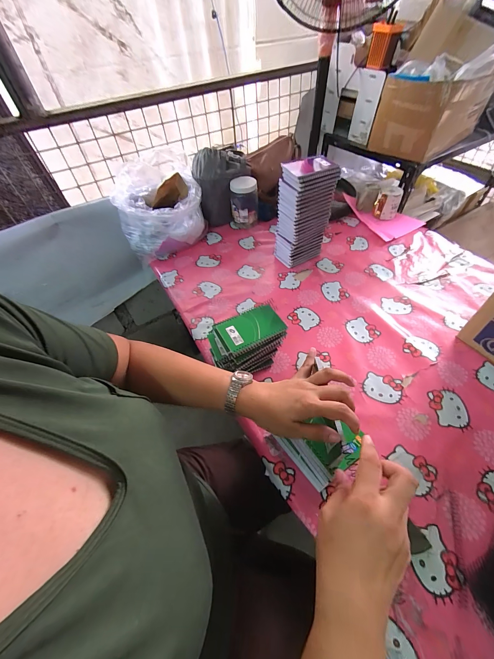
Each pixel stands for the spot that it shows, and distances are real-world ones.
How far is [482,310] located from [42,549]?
797 millimetres

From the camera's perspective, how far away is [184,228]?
921 millimetres

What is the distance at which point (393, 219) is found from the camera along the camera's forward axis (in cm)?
102.4

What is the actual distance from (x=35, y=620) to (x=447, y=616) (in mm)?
519

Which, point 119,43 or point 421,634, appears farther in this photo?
point 119,43

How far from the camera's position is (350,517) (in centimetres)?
23.7

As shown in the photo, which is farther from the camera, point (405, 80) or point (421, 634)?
point (405, 80)

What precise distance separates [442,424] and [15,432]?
0.67 metres

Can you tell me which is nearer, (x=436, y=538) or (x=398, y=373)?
(x=436, y=538)

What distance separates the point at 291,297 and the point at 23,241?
0.85m

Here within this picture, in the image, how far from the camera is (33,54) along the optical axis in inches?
46.89

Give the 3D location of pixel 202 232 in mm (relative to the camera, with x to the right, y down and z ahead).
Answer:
(-162, -350, 968)

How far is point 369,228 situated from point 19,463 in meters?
1.10

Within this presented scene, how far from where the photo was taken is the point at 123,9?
119.1 cm

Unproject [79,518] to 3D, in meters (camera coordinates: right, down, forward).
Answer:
(-0.126, 0.143, 0.202)

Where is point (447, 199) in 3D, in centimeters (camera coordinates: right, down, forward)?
(91.4, -59.1, 122.2)

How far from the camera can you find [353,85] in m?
1.00

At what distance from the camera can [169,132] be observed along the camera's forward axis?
0.93 m

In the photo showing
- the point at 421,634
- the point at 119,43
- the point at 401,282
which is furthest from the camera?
the point at 119,43

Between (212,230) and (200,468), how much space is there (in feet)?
2.73

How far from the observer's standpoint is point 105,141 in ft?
2.74

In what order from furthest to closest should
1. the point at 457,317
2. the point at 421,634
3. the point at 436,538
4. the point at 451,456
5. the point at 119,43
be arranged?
the point at 119,43 → the point at 457,317 → the point at 451,456 → the point at 436,538 → the point at 421,634

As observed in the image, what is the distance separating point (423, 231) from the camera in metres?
0.95
